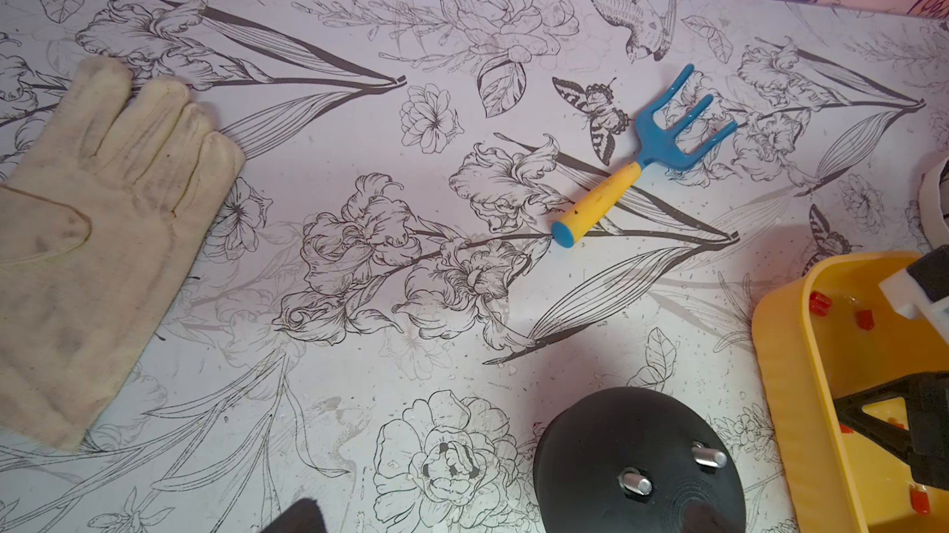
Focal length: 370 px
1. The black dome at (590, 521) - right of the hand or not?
Yes.
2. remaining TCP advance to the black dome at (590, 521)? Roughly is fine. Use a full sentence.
In the pointing direction, the distance still to close between the jaws and the black dome at (590, 521) is 6 cm.
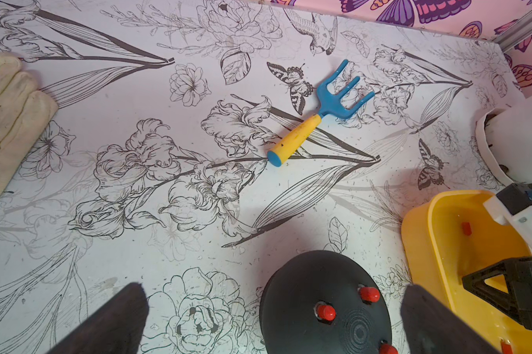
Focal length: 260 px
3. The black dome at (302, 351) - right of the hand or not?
Yes.
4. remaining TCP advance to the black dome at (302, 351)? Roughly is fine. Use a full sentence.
In the pointing direction, the distance still to close between the jaws and the black dome at (302, 351) is 5 cm.
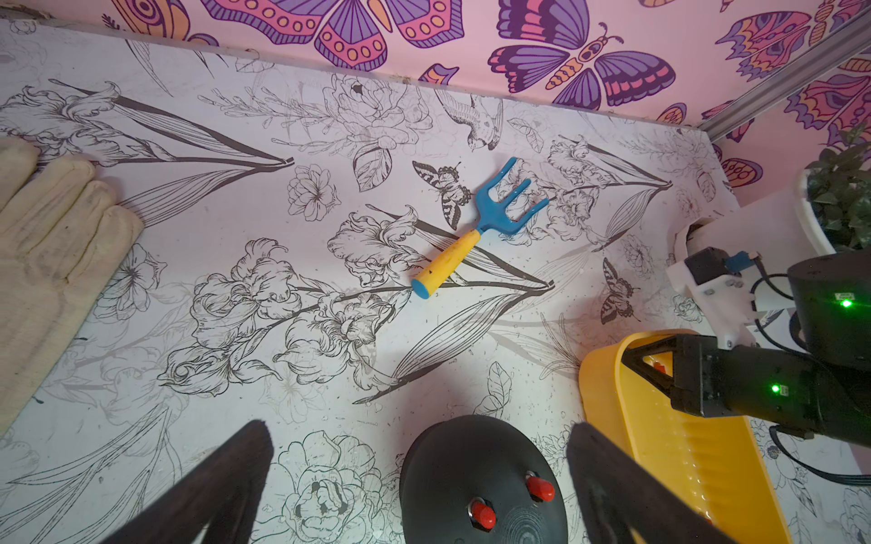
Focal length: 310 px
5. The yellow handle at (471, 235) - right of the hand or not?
Yes.
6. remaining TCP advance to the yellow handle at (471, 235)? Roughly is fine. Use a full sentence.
In the pointing direction, the distance still to close between the jaws and the yellow handle at (471, 235) is 27 cm.
